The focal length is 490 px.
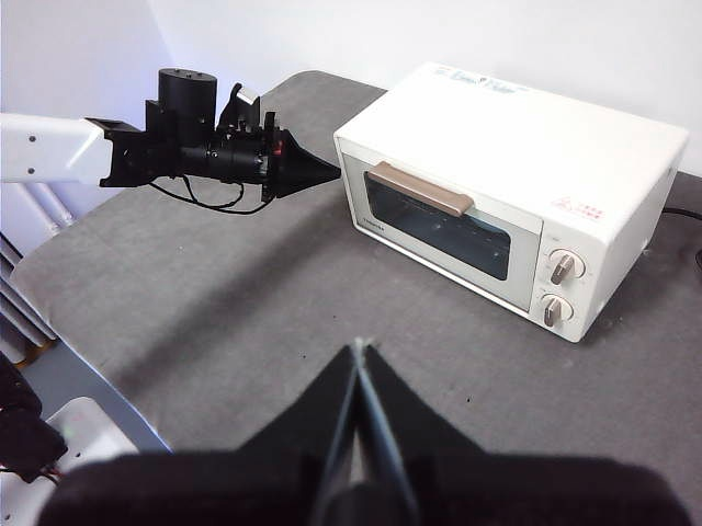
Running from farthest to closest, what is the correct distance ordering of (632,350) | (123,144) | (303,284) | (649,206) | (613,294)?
(303,284), (613,294), (632,350), (649,206), (123,144)

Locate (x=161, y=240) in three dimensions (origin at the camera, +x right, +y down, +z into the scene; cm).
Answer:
(-33.7, -3.6, 84.4)

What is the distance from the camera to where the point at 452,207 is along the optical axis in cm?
53.5

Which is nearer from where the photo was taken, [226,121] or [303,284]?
[226,121]

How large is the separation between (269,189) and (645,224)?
0.452m

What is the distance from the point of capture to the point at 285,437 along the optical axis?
83mm

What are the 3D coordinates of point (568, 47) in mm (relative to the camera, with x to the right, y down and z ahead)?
(324, -332, 771)

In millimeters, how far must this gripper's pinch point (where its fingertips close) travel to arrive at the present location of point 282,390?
524

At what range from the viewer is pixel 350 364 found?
0.114 m

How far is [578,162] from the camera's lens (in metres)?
0.532

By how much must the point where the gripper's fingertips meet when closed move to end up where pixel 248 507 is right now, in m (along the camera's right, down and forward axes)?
(-0.012, 0.000, -0.081)

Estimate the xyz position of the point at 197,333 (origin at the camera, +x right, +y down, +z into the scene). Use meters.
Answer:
(-0.230, 0.103, 0.705)

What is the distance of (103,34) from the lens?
4.292ft

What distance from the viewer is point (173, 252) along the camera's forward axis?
0.819 meters

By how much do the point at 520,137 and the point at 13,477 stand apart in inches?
28.54

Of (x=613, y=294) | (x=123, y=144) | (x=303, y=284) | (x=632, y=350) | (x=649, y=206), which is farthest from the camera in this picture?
(x=303, y=284)

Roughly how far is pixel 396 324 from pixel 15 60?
1211 mm

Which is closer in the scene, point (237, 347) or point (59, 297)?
point (237, 347)

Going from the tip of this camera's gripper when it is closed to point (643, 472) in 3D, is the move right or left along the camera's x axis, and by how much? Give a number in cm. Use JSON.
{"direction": "right", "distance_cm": 3.3}

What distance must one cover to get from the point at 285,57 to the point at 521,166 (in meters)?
0.839

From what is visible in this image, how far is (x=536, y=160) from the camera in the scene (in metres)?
0.544

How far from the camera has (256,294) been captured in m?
0.740

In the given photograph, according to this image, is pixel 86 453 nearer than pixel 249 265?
Yes

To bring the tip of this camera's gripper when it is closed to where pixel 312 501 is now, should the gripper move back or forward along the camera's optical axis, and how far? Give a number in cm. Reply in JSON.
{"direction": "back", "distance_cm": 6.6}

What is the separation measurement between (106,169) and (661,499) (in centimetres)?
55.5

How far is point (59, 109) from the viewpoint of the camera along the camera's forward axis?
4.421 ft

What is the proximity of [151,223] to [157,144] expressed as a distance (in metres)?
0.371
